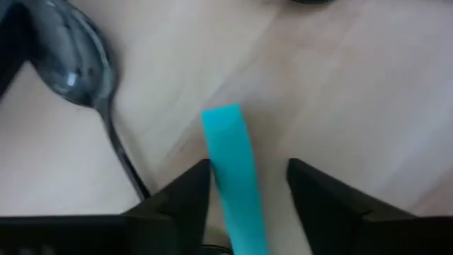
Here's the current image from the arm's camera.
Q: Is the gap between the fingertips and the dark glossy spoon near (x=74, y=67) smaller than 2 inches? Yes or no?
A: No.
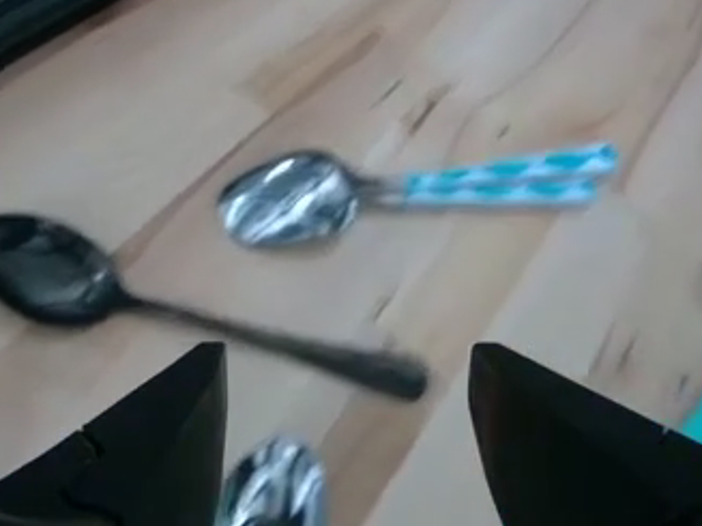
Q: Is the gap between the fingertips and the turquoise-handled spoon near (x=290, y=200) smaller than 10 inches? Yes or no?
A: Yes.
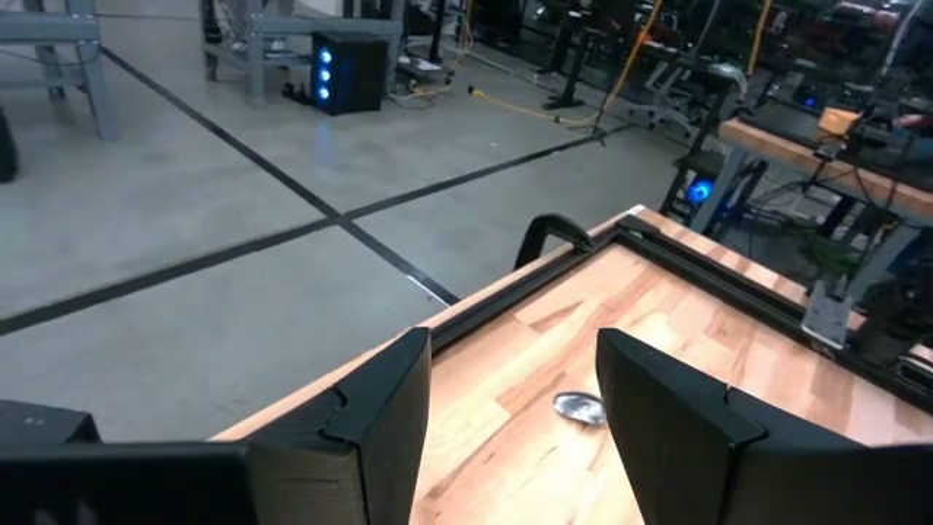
Q: Is the gap between the fingertips and the shiny bowl near (x=579, y=406) smaller than 40 inches? Yes or no?
A: Yes.
